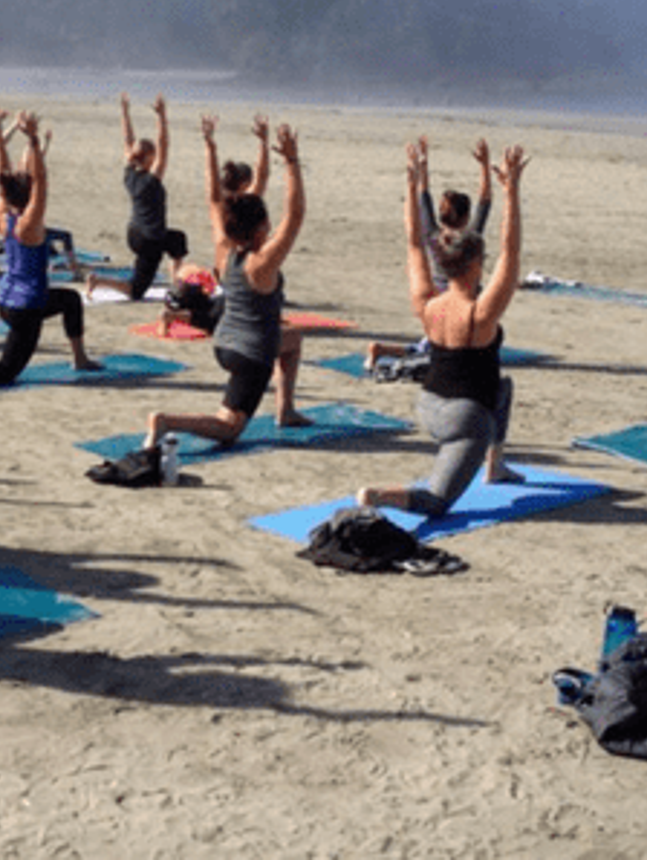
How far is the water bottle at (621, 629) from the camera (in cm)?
565.6
